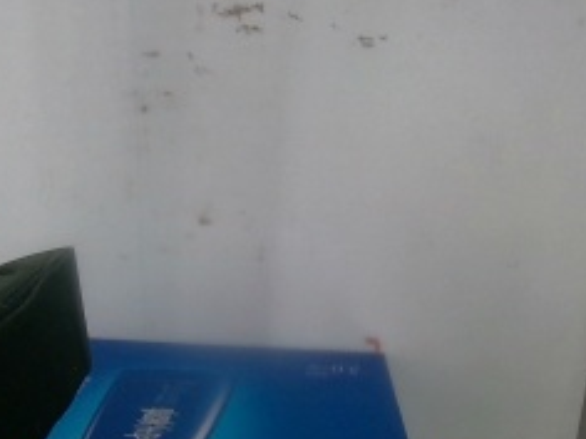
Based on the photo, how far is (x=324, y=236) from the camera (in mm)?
339

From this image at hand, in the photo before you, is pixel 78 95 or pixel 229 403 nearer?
pixel 229 403

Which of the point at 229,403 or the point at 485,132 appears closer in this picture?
the point at 229,403

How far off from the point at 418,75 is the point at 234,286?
0.171 metres

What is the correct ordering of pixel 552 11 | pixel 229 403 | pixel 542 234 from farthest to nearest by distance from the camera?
pixel 542 234
pixel 552 11
pixel 229 403

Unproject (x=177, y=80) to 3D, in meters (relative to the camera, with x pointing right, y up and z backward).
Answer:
(-0.068, 0.082, -0.325)

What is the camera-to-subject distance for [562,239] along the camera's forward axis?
335 millimetres

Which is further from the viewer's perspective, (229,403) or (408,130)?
(408,130)

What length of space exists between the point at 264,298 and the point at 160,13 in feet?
0.599

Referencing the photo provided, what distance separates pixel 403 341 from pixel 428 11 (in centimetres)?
20.3

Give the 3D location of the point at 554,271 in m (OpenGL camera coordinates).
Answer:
(0.166, -0.033, -0.339)

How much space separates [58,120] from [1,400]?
0.961 feet

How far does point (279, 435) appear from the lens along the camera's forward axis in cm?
25.3

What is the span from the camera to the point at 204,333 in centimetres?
35.4

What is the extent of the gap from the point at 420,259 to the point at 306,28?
15.6 centimetres

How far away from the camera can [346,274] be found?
343 millimetres

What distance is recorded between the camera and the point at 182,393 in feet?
0.948

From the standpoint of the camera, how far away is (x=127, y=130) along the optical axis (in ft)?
1.086

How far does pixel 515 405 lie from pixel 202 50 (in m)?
0.306

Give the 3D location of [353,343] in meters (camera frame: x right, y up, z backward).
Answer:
(0.040, -0.082, -0.352)

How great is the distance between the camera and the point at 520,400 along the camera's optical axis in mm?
356

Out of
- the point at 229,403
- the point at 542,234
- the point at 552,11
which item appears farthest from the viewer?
the point at 542,234

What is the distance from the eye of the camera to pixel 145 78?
12.80 inches
